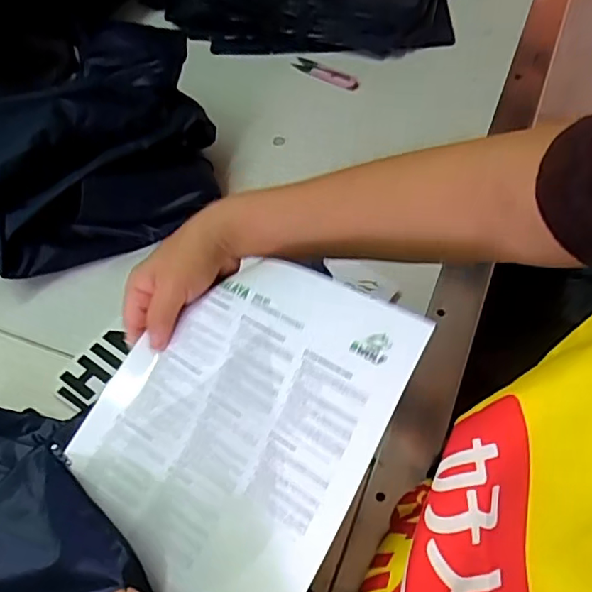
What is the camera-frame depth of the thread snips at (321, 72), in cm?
75.2
